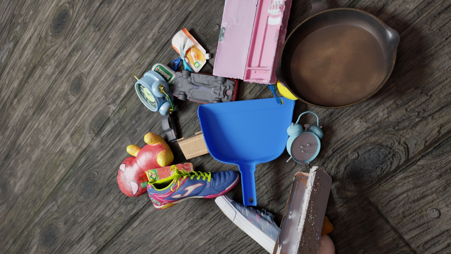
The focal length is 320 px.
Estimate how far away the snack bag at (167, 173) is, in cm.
91.1
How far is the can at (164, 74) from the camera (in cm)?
95.6
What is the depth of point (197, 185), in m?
0.791
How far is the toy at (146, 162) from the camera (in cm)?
97.8
